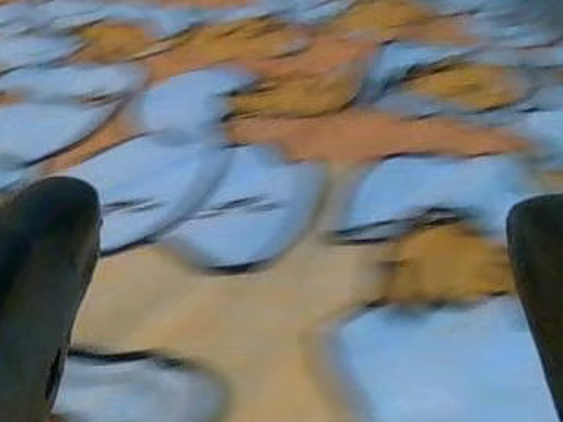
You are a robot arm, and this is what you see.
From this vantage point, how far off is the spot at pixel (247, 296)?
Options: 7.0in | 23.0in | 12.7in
12.7in

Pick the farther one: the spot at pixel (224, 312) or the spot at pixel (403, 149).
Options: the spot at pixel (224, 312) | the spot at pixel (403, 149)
the spot at pixel (403, 149)

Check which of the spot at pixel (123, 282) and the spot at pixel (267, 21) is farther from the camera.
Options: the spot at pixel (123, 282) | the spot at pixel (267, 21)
the spot at pixel (267, 21)

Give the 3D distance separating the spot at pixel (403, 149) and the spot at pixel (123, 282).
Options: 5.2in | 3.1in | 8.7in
8.7in

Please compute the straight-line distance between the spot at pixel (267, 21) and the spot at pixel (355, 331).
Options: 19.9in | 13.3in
19.9in

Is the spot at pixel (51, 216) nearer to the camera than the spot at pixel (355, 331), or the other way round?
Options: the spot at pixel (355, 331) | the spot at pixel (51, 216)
the spot at pixel (51, 216)

